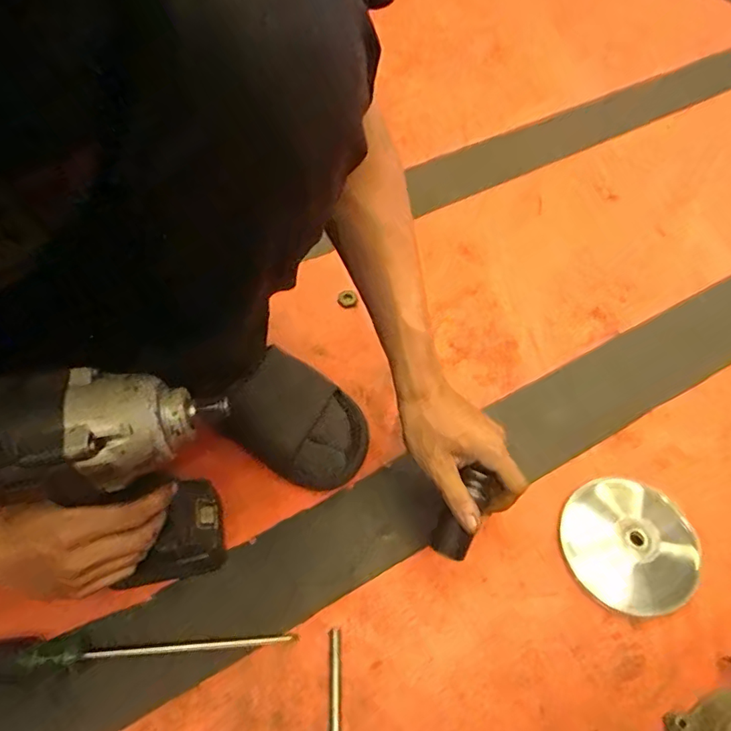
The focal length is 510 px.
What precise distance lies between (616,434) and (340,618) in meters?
0.361

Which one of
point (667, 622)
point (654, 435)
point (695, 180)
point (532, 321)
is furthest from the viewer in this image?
point (695, 180)

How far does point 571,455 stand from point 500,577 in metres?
0.159

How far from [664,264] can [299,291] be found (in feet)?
1.674

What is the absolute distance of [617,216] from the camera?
0.770 m

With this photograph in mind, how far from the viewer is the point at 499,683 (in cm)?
43.4

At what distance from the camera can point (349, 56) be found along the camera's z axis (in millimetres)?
222

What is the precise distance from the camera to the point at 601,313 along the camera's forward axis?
67.3 cm

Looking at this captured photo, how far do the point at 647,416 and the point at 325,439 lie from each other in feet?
1.215

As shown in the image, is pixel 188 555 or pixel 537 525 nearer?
pixel 188 555

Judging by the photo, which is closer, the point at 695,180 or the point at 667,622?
the point at 667,622

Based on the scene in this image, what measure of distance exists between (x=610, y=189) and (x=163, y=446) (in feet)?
2.469

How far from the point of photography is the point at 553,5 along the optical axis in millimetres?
1181

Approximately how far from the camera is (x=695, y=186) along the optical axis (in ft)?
2.714

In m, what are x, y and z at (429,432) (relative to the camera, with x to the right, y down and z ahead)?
(0.054, 0.058, 0.429)

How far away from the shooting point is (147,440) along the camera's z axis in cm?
28.9

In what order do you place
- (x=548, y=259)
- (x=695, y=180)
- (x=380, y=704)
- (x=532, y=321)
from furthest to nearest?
(x=695, y=180) > (x=548, y=259) > (x=532, y=321) > (x=380, y=704)

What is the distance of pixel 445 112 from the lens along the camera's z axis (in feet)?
2.842

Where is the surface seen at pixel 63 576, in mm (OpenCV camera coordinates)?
(-212, 149, 348)

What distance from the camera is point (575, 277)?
2.346 ft

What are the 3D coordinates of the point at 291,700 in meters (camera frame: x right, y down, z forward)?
(-0.065, 0.294, 0.426)

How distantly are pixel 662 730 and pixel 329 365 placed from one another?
47.5 centimetres

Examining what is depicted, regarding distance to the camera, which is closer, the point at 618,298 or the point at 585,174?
the point at 618,298
